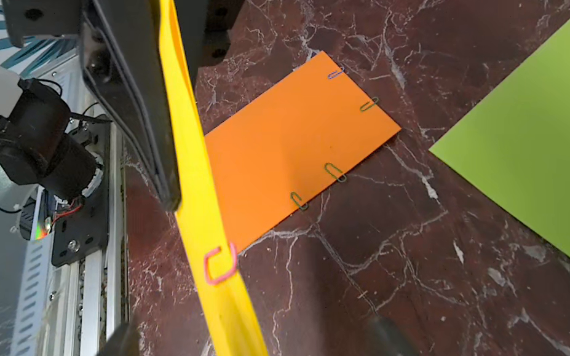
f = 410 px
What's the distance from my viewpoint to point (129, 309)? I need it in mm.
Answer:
429mm, roughly.
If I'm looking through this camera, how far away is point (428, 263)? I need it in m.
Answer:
Close to 0.347m.
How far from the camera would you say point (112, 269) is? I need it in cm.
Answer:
Maybe 45.1cm.
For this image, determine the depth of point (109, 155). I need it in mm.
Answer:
About 535mm from the camera.
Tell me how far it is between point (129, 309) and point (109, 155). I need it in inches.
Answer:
About 7.8in.
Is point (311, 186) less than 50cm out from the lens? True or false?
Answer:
true
